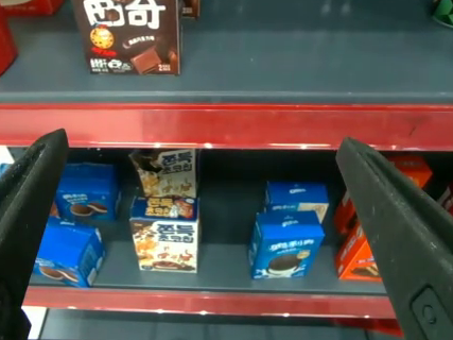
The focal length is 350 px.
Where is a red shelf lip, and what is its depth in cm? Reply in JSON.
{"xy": [175, 123], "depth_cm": 31.5}
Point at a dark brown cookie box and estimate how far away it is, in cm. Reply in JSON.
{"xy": [124, 21], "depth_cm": 30.0}
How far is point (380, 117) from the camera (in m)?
0.309
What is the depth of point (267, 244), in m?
0.558
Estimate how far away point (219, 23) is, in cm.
41.3
